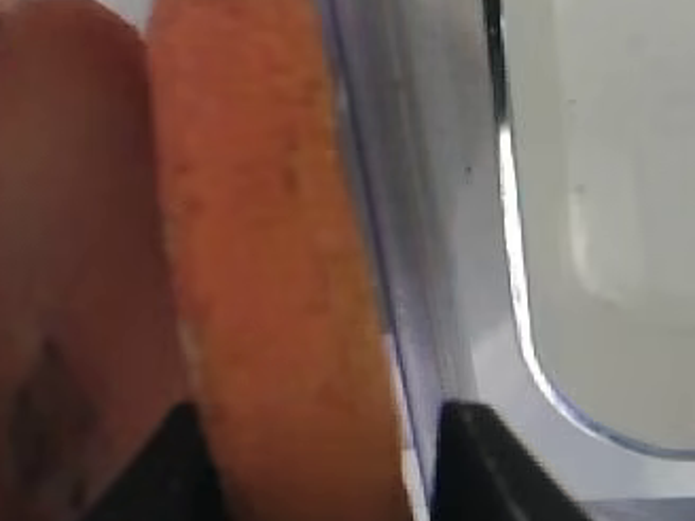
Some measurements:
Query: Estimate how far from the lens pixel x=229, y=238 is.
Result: about 0.090 metres
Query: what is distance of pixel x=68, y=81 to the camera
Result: about 0.130 metres
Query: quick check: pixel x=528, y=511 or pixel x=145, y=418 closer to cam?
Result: pixel x=528, y=511
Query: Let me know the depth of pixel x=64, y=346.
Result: about 0.122 metres
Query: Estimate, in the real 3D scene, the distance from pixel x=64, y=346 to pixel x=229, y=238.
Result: about 0.041 metres
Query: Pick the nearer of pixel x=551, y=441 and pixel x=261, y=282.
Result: pixel x=261, y=282
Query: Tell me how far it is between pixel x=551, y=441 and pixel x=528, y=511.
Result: about 0.129 metres
